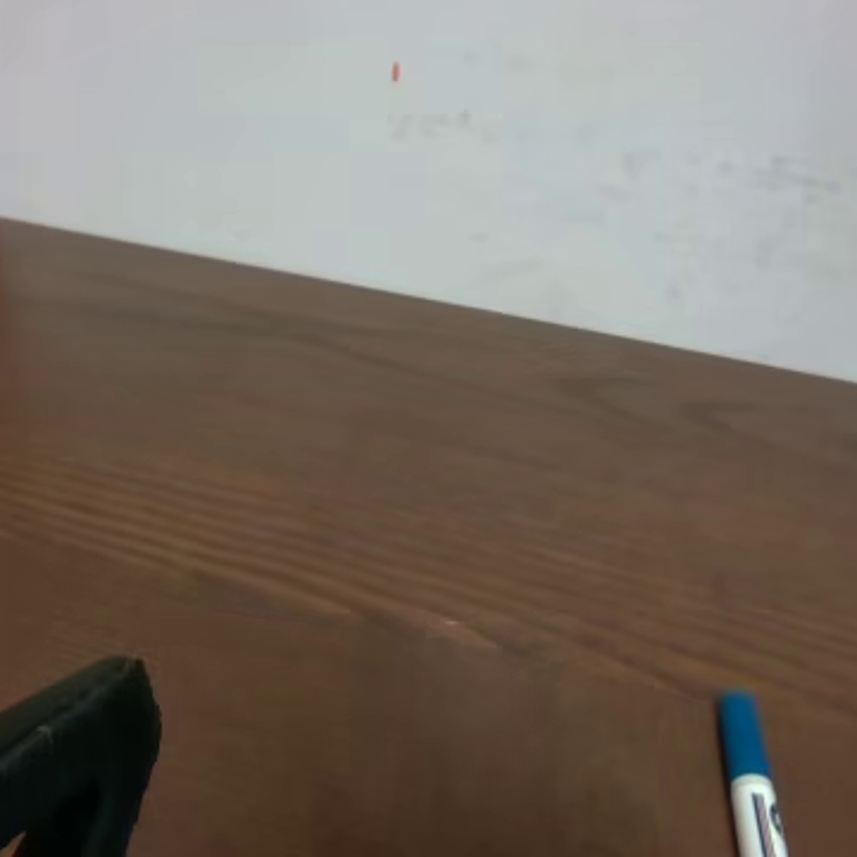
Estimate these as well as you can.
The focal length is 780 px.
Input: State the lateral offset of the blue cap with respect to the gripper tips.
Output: 8.7 centimetres to the right
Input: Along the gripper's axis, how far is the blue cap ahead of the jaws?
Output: Approximately 13.3 centimetres
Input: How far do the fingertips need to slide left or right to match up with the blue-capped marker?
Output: 8.4 centimetres to the right
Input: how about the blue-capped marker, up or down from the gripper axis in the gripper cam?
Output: Down
